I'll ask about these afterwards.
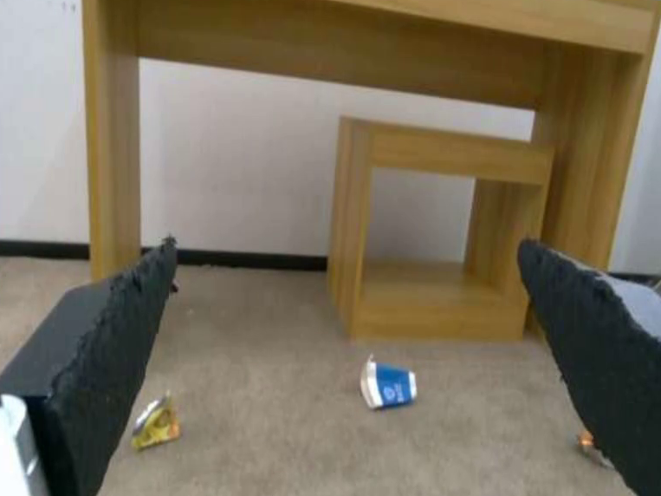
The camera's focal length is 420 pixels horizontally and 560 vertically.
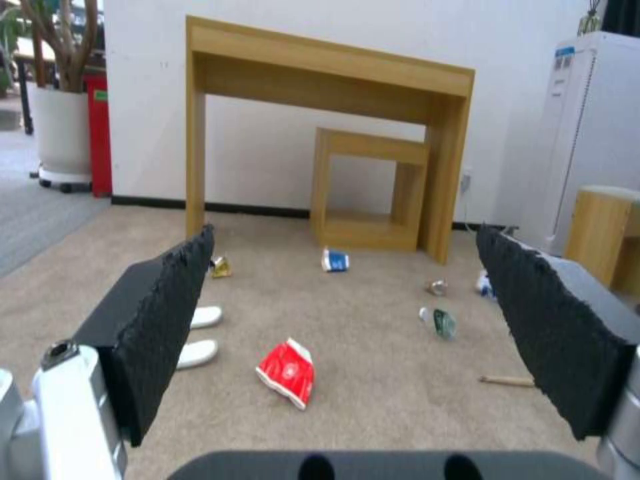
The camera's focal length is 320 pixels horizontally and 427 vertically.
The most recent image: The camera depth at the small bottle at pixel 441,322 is 1.1 meters.
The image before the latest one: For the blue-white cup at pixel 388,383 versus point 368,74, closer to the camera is the blue-white cup at pixel 388,383.
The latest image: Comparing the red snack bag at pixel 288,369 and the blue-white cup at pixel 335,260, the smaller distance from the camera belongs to the red snack bag.
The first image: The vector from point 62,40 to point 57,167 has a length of 0.3 meters.
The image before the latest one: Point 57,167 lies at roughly 1.4 meters from the camera.
